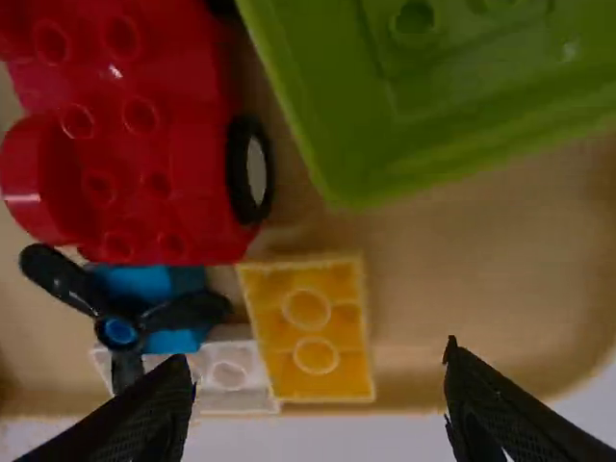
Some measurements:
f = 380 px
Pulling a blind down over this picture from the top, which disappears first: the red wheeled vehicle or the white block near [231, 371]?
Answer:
the red wheeled vehicle
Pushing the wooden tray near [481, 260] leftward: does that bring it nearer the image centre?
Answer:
yes
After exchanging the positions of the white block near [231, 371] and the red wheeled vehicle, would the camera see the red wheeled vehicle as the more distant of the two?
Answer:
yes
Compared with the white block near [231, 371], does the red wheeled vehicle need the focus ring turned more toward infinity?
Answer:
no
